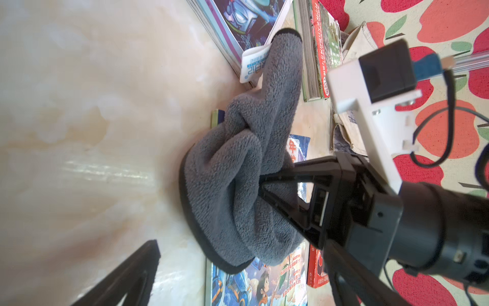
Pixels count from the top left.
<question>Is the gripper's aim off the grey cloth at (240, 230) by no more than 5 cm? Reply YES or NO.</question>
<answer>YES.</answer>
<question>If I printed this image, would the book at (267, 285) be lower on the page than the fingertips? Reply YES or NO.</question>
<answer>YES.</answer>
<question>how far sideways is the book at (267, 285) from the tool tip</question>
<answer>Approximately 3.2 cm to the right.</answer>
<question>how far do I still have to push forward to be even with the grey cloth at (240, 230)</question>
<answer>3.8 cm more.</answer>
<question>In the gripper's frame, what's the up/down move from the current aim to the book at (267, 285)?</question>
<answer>Move 15.0 cm down.</answer>
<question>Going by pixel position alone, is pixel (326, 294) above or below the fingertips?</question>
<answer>Pixel (326, 294) appears below the fingertips in the shot.</answer>
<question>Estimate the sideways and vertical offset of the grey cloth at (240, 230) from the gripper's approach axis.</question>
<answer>You'd move 0.1 cm to the left and 3.3 cm down.</answer>
